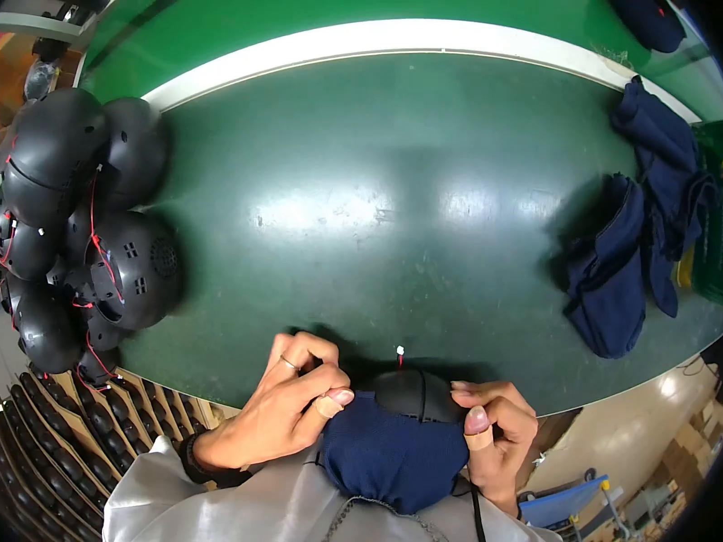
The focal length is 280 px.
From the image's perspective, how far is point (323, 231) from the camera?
0.790 ft

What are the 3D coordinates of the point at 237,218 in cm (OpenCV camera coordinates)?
(-11.9, -5.0, 24.5)

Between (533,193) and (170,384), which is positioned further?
(170,384)

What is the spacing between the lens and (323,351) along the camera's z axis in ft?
0.786

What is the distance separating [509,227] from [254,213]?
0.232 m

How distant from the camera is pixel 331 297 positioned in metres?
0.254

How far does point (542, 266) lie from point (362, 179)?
0.186 meters

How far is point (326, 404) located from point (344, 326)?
0.253ft

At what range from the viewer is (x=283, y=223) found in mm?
243

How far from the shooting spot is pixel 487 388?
0.672ft

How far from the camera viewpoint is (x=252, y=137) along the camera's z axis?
0.222 m

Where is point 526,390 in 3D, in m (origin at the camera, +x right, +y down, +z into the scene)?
(0.189, 0.137, 0.253)

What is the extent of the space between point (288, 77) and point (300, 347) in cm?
24.7

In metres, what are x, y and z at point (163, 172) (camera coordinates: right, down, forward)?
(-0.217, -0.108, 0.235)

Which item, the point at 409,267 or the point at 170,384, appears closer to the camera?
the point at 409,267

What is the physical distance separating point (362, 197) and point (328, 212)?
0.032 meters

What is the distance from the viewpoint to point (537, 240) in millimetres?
217

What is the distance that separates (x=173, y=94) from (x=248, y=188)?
0.538 feet

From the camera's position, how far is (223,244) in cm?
25.6

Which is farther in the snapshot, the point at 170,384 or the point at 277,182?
the point at 170,384

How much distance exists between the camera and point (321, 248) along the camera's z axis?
0.800ft
